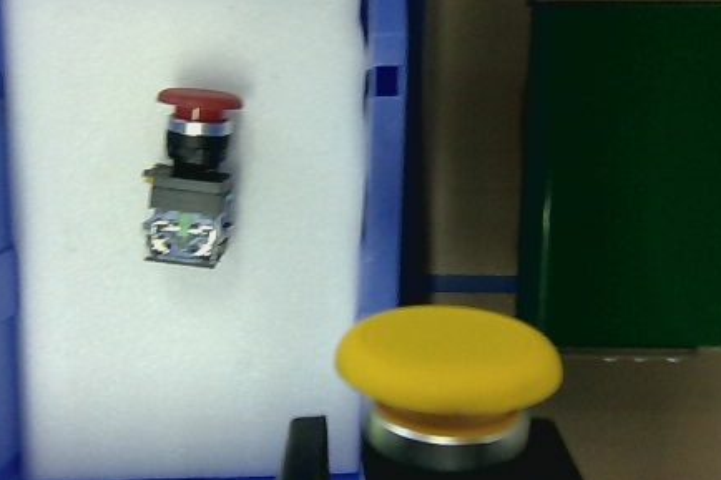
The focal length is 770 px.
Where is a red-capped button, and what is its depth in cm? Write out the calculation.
Position in the image: (193, 103)
Endpoints: (173, 105), (241, 105)
Apparent span = 241 - 173 = 68 px
Physical span ≈ 3.0 cm
Distance = focal length × physical span / apparent span = 770 × 3.0 / 68 = 34.0 cm
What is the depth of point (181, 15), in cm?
36.3
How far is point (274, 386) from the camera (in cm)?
38.9
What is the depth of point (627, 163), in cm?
33.5
